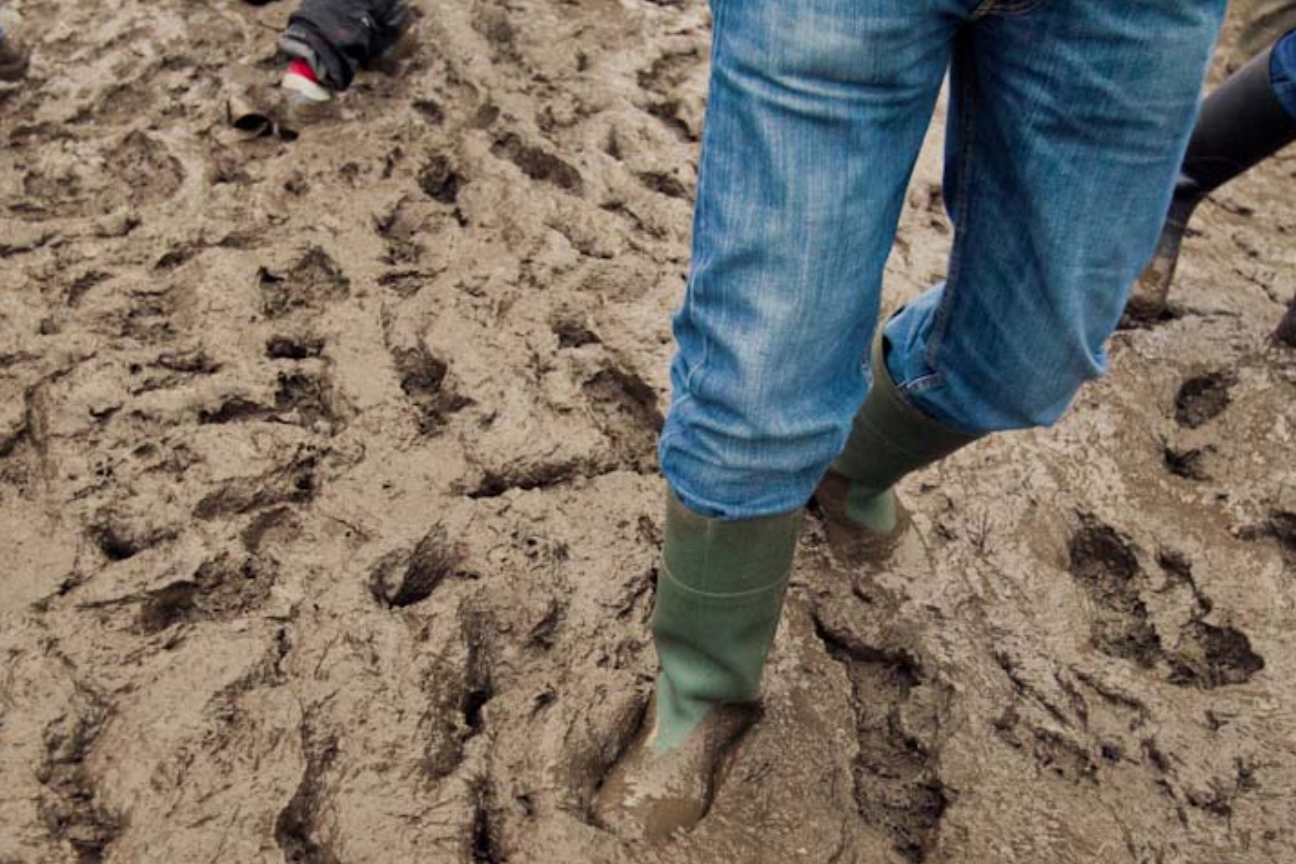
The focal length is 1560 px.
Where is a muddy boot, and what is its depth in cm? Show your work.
Location: (699, 666)
Edge pixels: (645, 841), (745, 521)
Apparent size = √((745 - 645)² + (841 - 521)²) = 335 px
True size ≈ 31.1 cm
Distance = focal length × true size / apparent size = 1560 × 31.1 / 335 = 144.8 cm
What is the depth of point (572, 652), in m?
1.635
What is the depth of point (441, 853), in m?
1.419
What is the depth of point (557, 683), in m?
1.597
